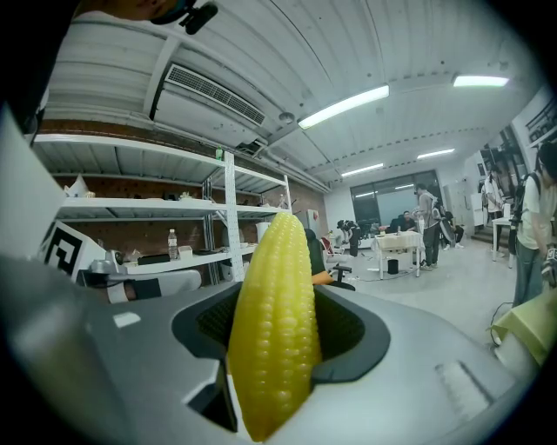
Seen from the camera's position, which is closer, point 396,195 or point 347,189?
point 396,195

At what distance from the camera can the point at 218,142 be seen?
164.1 centimetres

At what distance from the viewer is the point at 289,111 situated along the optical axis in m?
1.595

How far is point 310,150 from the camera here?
2676 millimetres

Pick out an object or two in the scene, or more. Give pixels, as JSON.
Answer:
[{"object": "corn cob", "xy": [273, 330]}]

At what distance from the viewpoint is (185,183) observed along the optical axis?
132.0 centimetres

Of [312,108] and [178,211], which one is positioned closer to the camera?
[178,211]

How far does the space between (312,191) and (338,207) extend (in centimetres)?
122.1

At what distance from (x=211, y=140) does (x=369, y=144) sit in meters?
3.179

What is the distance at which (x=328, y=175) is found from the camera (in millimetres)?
4025

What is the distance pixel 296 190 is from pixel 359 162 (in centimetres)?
189.2

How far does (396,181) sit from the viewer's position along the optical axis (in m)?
3.316

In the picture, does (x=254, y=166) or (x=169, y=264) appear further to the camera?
(x=254, y=166)

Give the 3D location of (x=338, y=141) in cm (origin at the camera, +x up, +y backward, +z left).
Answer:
(164.8, -235.1, -121.2)

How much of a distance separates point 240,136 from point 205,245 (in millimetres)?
1529

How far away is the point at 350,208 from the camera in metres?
4.277

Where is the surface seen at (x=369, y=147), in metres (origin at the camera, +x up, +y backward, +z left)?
(1.729, -2.510, -2.094)

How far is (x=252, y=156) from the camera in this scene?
6.781 feet
